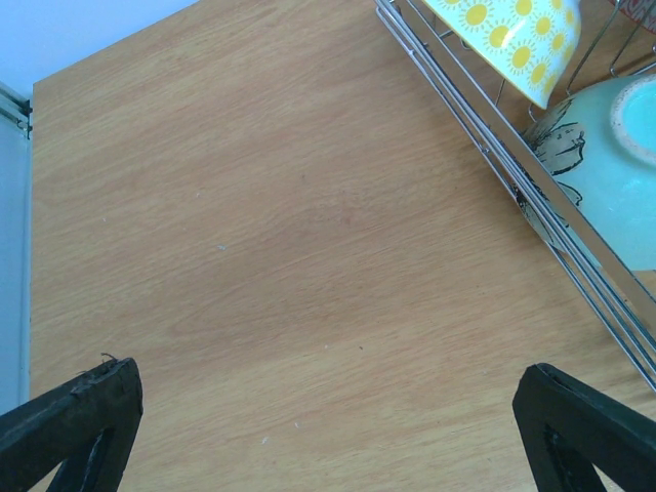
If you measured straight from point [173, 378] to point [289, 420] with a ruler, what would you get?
10.2cm
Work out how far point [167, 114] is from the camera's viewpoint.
41.3cm
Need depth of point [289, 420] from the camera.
28.0cm
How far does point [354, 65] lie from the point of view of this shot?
36.8cm
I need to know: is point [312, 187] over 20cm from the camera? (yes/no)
yes
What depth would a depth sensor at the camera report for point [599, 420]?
6.6cm
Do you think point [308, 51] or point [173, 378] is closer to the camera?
point [173, 378]
